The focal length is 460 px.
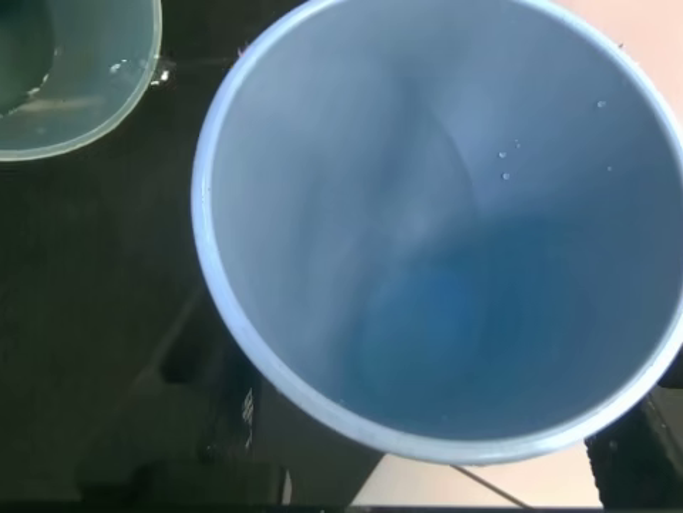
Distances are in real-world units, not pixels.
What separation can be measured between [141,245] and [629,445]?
0.225 m

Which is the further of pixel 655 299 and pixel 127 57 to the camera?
pixel 127 57

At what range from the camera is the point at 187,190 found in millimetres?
249

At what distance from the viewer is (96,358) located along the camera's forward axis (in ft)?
0.771

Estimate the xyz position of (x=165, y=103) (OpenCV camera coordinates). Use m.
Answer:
(-0.085, -0.074, 0.231)

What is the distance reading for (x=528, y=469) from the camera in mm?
400

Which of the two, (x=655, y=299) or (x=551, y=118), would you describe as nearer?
(x=655, y=299)

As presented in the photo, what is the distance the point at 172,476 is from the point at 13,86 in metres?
0.171

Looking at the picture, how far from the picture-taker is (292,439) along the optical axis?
353 millimetres

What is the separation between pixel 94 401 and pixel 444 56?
9.18 inches

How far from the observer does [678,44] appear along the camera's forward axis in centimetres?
33.6

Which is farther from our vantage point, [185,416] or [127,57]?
[127,57]

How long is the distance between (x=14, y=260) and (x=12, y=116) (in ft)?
0.213

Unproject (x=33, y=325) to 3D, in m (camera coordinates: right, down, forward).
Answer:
(-0.135, 0.030, 0.213)

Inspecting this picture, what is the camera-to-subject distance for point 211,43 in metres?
0.240

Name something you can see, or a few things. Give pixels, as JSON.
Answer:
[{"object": "light blue tumbler", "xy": [446, 227]}]

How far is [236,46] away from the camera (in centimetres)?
25.0

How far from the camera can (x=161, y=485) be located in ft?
0.211
